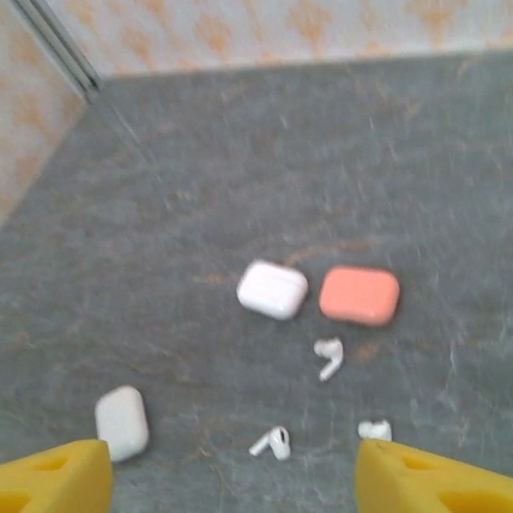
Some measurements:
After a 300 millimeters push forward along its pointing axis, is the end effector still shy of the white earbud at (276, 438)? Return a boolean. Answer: false
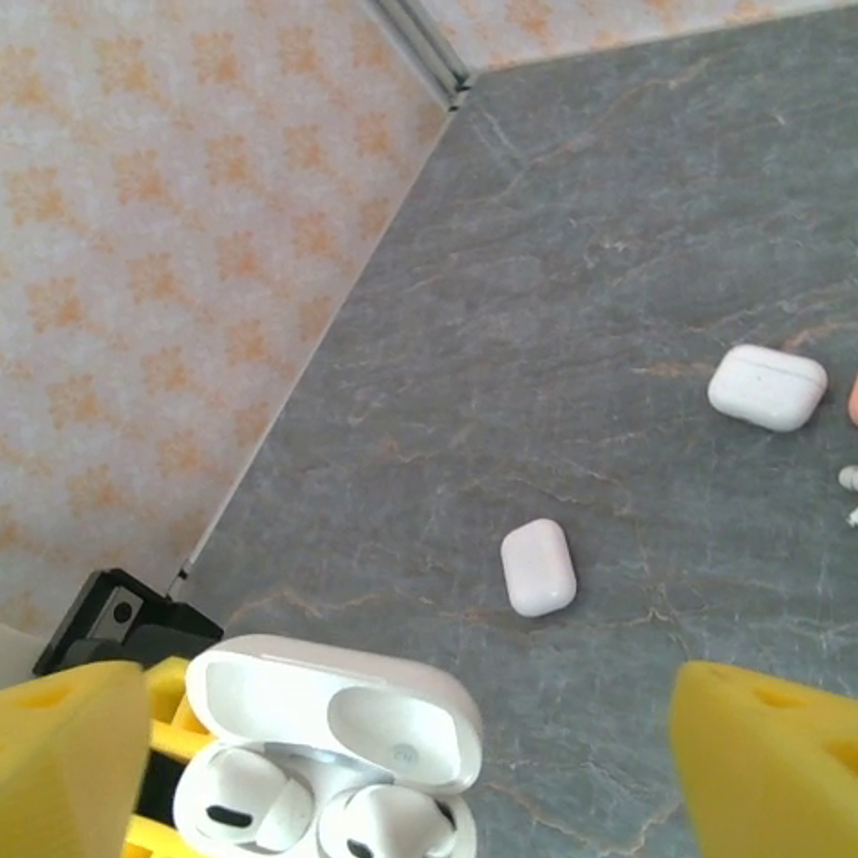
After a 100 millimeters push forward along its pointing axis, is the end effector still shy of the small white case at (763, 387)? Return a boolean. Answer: true
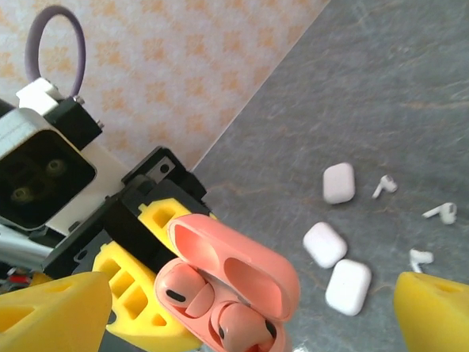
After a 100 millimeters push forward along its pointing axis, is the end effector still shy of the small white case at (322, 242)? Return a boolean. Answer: true
